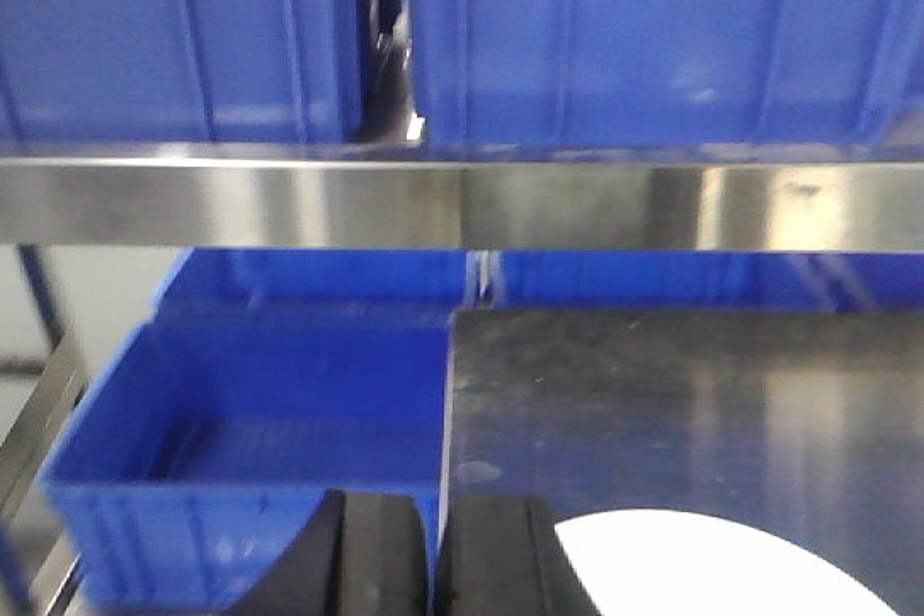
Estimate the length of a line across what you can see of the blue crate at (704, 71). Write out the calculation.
Physical span ≈ 29.0 cm
Edges: (416, 71), (909, 71)
Span in the image = 909 - 416 = 493 px
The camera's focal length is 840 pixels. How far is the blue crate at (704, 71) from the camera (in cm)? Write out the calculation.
Depth = focal length · physical span / span in the image = 840 · 29.0 / 493 = 49.4 cm
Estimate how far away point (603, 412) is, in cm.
47.9
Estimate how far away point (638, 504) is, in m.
0.415
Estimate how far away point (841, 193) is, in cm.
50.0
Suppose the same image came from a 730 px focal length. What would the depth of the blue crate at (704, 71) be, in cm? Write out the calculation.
Depth = focal length · physical span / span in the image = 730 · 29.0 / 493 = 42.9 cm
